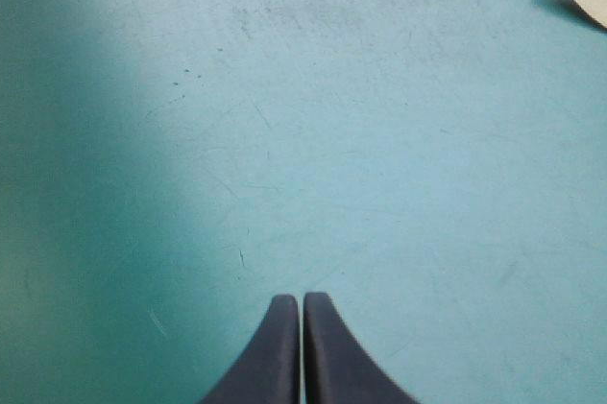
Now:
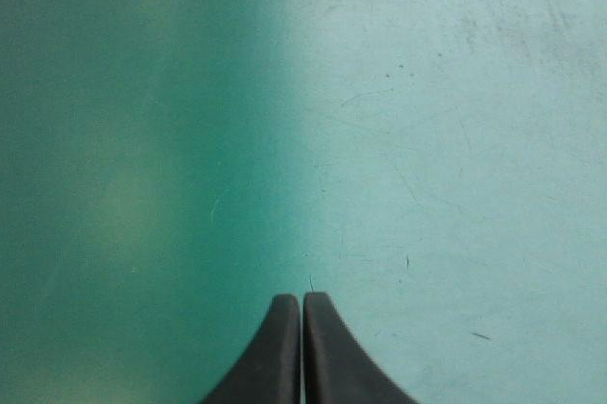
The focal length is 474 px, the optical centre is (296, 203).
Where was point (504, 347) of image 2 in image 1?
[346, 302]
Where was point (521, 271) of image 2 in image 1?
[343, 227]
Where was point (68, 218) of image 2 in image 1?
out of view
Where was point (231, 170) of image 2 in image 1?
[37, 230]
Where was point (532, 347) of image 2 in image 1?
[370, 292]
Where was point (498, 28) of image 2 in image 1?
[267, 9]
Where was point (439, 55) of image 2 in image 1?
[220, 50]
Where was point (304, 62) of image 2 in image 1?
[88, 95]
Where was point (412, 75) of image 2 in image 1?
[200, 76]
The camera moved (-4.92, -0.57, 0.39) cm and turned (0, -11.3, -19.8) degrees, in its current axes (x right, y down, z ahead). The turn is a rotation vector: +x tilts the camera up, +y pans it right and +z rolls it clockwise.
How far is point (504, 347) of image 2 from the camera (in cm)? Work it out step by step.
Match in image 1: (346, 302)
Lens distortion: small
Without the rotation = (346, 302) rotated by (0, 11.3, 19.8) degrees = (403, 333)
Disparity in x = 403 − 504 = -101 px
Pixels from centre = 403 − 296 = 107 px
Depth = (focal length × move right − pixels from centre × move ahead) / disparity = (474 × (-4.92) − 107 × 0.39) / (-101) = (-2332.08 − 41.73) / (-101) = -2373.81 / (-101) = 23.5 cm
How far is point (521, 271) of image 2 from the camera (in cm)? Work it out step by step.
Match in image 1: (343, 227)
Lens distortion: small
Without the rotation = (343, 227) rotated by (0, 11.3, 19.8) degrees = (427, 259)
Disparity in x = 427 − 521 = -94 px
Pixels from centre = 427 − 296 = 131 px
Depth = (focal length × move right − pixels from centre × move ahead) / disparity = (474 × (-4.92) − 131 × 0.39) / (-94) = (-2332.08 − 51.09) / (-94) = -2383.17 / (-94) = 25.4 cm
